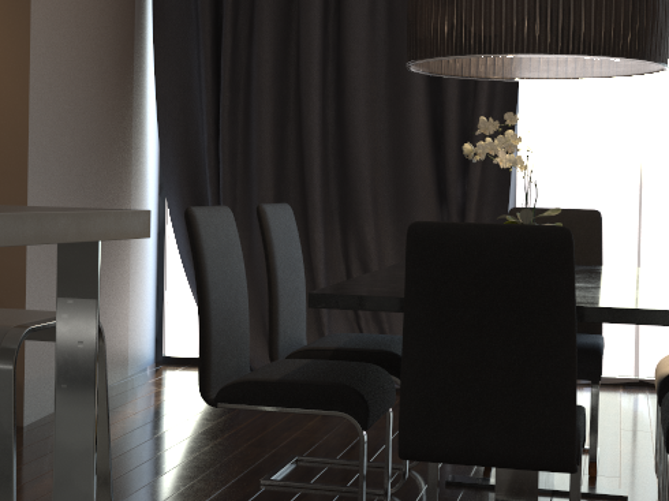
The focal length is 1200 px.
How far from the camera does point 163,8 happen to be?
649cm

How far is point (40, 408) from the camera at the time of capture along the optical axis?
17.0ft

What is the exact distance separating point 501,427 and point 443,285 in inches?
13.7

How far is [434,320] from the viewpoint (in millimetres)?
2746

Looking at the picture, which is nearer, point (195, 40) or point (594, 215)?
point (594, 215)

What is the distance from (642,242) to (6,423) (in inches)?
194

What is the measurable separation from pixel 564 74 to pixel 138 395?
2816 mm

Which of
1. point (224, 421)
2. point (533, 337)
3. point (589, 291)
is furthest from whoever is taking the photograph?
point (224, 421)

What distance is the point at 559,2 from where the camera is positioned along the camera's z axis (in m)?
3.31

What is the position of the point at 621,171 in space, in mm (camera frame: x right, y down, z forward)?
(1512, -418, 6316)

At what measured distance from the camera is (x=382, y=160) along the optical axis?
6.37m

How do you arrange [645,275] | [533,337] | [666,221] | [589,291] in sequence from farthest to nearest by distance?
[666,221] → [645,275] → [589,291] → [533,337]

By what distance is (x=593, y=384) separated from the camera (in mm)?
4317

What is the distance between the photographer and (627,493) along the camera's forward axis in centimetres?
411

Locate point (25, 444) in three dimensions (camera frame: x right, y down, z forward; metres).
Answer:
(-1.20, 0.75, 4.67)

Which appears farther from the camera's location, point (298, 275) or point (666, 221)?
point (666, 221)

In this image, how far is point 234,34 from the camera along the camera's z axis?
638 cm

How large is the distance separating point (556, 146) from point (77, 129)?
8.19ft

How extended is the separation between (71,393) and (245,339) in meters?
1.98

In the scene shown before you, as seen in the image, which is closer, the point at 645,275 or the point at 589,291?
the point at 589,291

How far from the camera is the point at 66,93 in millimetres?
5316

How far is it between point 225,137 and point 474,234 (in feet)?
12.6

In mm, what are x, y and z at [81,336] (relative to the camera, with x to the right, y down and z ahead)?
(-372, 126, 1767)
